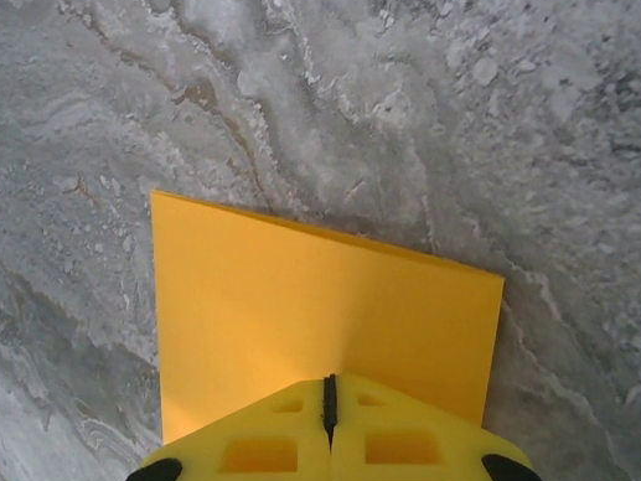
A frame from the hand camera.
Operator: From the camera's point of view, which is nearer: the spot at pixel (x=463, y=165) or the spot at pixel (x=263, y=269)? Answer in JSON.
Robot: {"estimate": "spot at pixel (x=463, y=165)"}
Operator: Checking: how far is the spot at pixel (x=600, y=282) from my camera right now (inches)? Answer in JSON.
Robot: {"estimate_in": 2.9}
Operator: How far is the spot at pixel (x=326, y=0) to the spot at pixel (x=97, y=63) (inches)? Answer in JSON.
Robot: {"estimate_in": 3.0}
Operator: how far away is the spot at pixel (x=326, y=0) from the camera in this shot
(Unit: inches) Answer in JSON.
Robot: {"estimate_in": 3.5}
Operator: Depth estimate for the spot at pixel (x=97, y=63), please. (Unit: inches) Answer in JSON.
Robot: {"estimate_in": 5.2}
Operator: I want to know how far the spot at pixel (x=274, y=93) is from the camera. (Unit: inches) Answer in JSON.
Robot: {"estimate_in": 3.9}
